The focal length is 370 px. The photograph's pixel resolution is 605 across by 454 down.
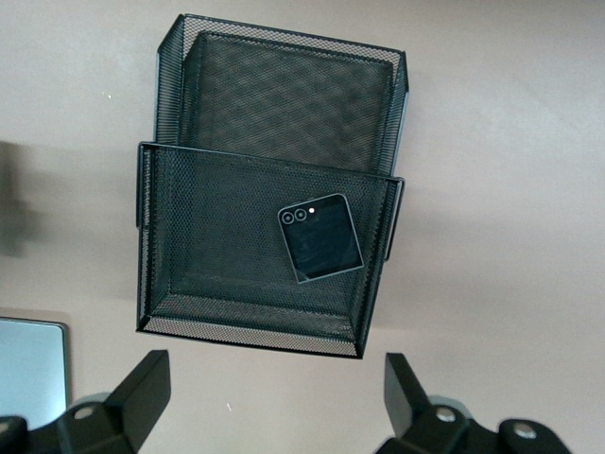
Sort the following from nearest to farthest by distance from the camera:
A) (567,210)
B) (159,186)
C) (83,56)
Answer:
(159,186) → (83,56) → (567,210)

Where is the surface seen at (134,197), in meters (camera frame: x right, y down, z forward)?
(-0.234, -0.043, 0.501)

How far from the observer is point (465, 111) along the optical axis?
48.1cm

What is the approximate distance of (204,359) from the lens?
0.565 meters

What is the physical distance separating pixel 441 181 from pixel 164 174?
357 mm

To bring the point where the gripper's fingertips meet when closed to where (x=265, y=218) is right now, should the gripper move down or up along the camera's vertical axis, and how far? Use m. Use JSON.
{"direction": "up", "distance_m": 0.074}

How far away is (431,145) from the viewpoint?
0.491 meters

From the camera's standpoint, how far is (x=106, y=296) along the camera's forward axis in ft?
1.760

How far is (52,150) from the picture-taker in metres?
0.484

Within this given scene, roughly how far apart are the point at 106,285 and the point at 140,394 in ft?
1.553

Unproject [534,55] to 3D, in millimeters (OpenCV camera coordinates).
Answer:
(295, -222, 465)

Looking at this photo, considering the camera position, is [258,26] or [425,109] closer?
[258,26]

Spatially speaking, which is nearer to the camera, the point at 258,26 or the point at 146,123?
the point at 258,26

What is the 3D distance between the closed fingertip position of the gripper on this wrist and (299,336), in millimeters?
254

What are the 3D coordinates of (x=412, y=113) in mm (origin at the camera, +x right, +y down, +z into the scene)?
(142, -152, 481)

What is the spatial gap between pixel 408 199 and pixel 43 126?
19.63 inches

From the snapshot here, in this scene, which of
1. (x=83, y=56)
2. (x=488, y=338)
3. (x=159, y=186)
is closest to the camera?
(x=159, y=186)

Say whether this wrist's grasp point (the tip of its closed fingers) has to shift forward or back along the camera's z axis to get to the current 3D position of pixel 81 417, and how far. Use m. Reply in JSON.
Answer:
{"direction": "back", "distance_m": 0.061}

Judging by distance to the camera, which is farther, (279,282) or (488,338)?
(488,338)

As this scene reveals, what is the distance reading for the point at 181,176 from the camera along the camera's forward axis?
0.414 m

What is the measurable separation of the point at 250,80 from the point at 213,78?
0.154ft

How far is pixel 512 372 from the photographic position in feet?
1.901

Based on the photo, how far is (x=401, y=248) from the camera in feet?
1.726

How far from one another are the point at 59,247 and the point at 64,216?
0.048 m

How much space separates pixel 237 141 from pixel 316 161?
0.107 m

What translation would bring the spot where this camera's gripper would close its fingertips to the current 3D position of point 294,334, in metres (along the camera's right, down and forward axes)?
(-0.001, 0.060, 0.249)

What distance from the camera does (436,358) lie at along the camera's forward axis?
1.873 ft
